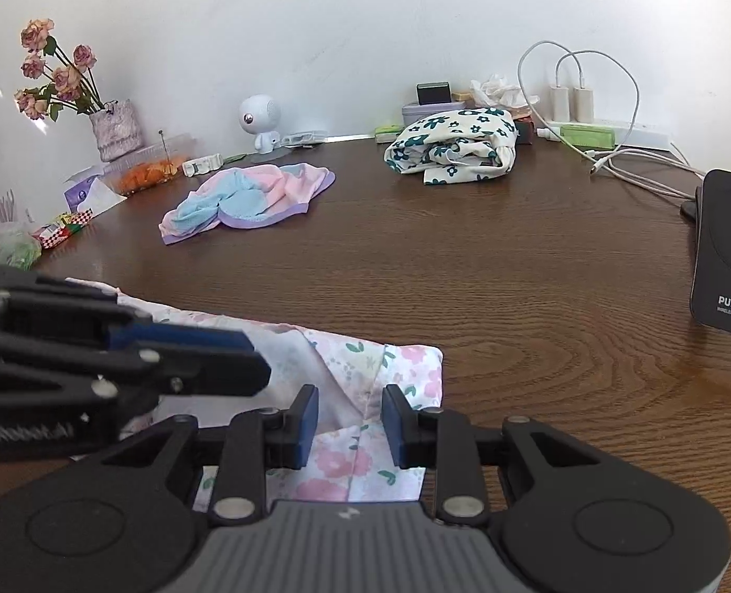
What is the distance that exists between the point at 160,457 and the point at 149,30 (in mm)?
1072

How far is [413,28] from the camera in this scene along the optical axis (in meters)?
0.564

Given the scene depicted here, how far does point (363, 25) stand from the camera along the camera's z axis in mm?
589

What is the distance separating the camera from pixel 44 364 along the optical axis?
8.3 cm

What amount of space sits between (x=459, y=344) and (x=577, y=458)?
0.478 feet

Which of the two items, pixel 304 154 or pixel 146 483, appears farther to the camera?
pixel 304 154

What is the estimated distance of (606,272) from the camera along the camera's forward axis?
0.792 ft

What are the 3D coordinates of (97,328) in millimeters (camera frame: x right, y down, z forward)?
(-110, 13, 134)

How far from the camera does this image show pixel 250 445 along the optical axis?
0.249ft

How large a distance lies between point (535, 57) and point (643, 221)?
1.304 feet

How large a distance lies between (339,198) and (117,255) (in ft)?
1.026

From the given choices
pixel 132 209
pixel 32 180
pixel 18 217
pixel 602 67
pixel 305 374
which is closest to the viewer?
pixel 305 374

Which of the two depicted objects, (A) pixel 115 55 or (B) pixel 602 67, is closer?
(B) pixel 602 67

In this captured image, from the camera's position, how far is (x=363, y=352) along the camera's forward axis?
17.0 centimetres

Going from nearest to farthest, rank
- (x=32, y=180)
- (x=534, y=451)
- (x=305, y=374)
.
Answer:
(x=534, y=451) → (x=305, y=374) → (x=32, y=180)

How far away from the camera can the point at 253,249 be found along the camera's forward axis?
0.372 m

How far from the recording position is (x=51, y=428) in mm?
72

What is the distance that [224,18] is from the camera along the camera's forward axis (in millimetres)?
648

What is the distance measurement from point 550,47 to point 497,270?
500mm

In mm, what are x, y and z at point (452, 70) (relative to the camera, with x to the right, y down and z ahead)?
(154, -392, 589)

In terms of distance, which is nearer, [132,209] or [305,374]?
[305,374]

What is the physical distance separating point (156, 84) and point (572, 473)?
1.102 metres

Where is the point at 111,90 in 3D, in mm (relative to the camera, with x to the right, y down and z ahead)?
(-730, -604, 844)
